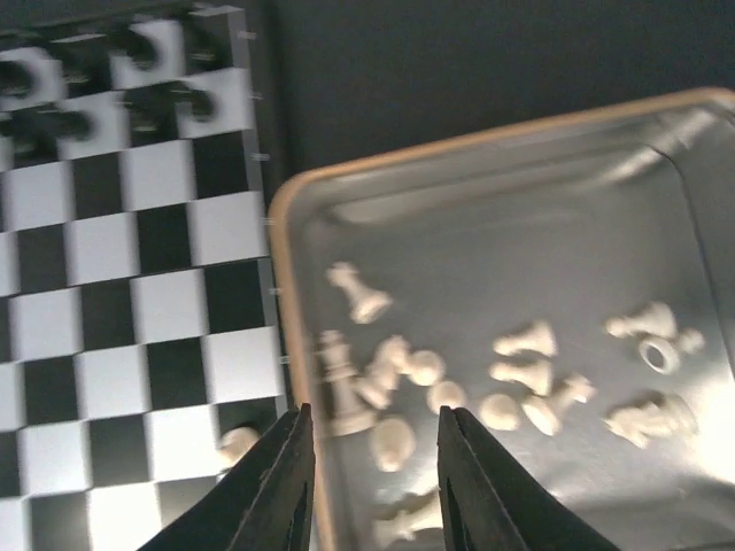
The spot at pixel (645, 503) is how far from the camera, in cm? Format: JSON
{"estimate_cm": 19.7}
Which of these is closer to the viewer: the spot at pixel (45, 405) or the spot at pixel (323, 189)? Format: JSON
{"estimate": "spot at pixel (323, 189)"}
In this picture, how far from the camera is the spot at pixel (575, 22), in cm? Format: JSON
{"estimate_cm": 22.4}
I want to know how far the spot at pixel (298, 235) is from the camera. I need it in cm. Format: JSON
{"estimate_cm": 21.5}
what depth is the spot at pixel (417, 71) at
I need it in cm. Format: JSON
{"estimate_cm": 22.7}
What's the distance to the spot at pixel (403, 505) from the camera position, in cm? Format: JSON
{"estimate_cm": 20.4}
